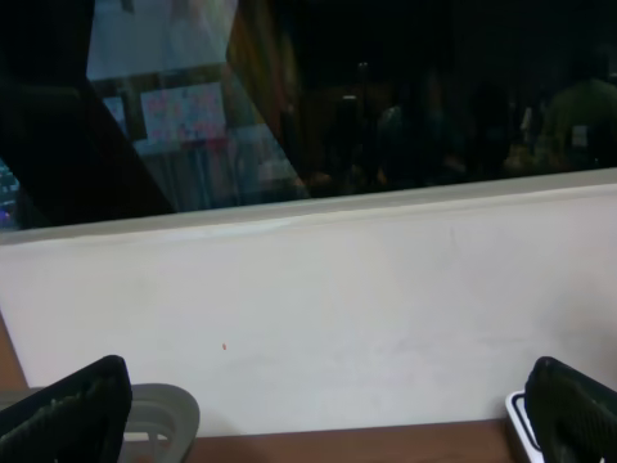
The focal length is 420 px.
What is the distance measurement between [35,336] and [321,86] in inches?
23.39

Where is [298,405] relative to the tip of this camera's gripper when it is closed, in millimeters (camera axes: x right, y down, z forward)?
(-18, 249, 581)

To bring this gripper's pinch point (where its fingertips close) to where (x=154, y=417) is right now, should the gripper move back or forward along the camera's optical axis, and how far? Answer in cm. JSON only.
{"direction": "forward", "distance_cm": 28.1}

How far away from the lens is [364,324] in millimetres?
625

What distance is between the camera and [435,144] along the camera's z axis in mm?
584

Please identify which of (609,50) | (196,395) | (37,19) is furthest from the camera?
(196,395)

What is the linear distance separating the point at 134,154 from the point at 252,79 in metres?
0.209

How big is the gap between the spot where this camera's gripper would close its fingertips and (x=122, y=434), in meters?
0.049

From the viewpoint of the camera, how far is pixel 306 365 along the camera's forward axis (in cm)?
65.4

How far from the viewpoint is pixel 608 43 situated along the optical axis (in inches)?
20.76

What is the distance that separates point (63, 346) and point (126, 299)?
145 mm

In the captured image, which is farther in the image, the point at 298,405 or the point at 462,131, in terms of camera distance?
the point at 298,405

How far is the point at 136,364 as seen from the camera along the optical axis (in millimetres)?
679

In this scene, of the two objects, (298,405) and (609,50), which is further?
(298,405)

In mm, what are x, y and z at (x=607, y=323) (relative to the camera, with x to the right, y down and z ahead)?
(439, 135, 591)

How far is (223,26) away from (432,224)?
39.0 centimetres

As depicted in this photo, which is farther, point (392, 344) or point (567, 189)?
point (392, 344)

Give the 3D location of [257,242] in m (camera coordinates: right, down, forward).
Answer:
(-0.072, 0.016, 0.604)

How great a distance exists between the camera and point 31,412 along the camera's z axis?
2.79 inches

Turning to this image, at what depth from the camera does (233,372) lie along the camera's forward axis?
0.668 metres

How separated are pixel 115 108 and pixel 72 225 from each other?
7.78 inches

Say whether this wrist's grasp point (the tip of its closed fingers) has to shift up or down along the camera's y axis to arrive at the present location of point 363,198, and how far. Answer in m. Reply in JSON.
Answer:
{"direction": "up", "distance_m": 0.081}

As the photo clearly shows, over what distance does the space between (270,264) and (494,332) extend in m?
0.347

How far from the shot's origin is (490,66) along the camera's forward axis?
54.8 centimetres

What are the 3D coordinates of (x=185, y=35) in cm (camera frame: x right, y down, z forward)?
(-16.5, -26.5, 56.8)

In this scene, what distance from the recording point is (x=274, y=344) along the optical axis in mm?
648

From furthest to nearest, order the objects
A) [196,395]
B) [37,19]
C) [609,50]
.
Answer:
[196,395], [37,19], [609,50]
